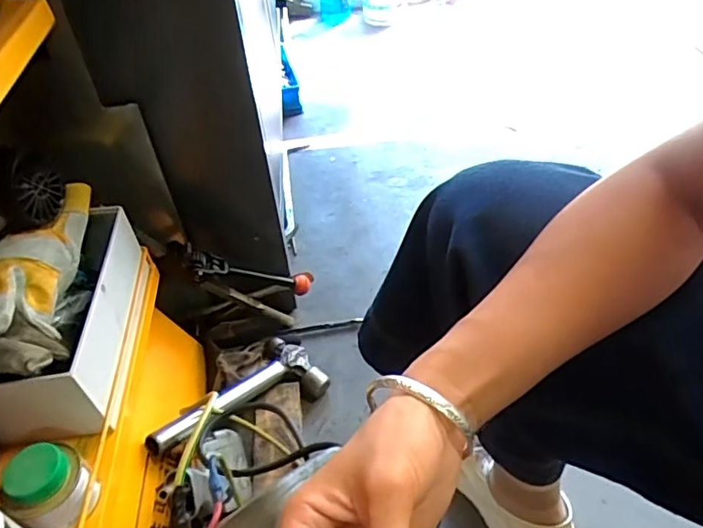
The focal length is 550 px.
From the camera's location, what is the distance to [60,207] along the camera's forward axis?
62.2cm

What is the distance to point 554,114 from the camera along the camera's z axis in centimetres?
125.8

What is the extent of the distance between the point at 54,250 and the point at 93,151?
0.215 meters

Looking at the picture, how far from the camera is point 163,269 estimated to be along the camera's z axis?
778mm

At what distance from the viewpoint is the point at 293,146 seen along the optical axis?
1359 mm

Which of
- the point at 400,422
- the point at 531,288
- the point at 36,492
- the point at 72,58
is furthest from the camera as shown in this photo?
the point at 72,58

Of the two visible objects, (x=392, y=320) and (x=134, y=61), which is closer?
(x=392, y=320)

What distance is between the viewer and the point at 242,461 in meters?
0.744

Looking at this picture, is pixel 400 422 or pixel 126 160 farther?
pixel 126 160

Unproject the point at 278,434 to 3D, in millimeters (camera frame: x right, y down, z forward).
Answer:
(-104, 244, 802)

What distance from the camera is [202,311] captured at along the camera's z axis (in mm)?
927

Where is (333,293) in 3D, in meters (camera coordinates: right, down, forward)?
(-0.034, 0.056, 1.035)

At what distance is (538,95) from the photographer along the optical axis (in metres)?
1.228

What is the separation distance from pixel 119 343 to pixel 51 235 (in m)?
0.137

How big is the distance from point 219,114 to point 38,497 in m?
0.536

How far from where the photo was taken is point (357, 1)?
1867 millimetres

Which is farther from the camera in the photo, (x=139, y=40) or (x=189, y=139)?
(x=189, y=139)

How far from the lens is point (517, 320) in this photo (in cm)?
30.1

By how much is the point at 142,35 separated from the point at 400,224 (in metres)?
0.628

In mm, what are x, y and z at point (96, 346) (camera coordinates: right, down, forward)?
(-265, 86, 585)

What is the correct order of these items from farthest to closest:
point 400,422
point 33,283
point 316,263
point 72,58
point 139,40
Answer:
point 316,263, point 139,40, point 72,58, point 33,283, point 400,422

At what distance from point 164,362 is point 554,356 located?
0.646 metres

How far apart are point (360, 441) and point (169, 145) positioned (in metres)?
0.689
